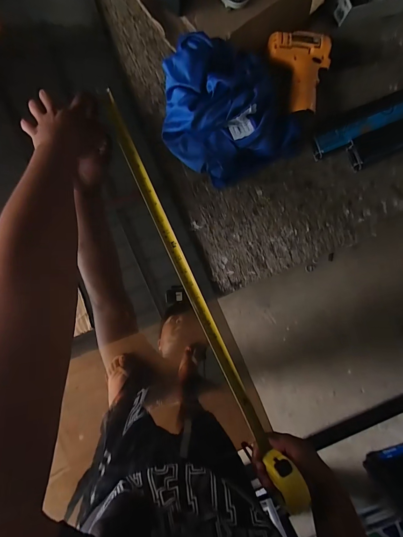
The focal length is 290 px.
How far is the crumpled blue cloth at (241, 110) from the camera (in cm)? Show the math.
Opposite edges: (221, 38), (221, 188)
Actual span: about 26.2 cm
Apparent span = 188 - 38 = 150 px
Depth = focal length * actual span / apparent span = 290 * 26.2 / 150 = 50.7 cm
